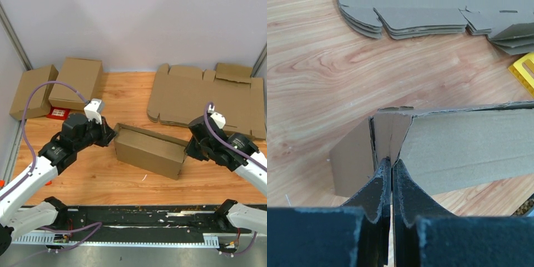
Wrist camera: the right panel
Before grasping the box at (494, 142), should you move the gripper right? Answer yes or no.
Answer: yes
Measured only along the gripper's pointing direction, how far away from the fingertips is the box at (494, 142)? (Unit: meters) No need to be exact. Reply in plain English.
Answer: Along where the gripper points, the separation between its tips and the box at (494, 142) is 0.04 meters.
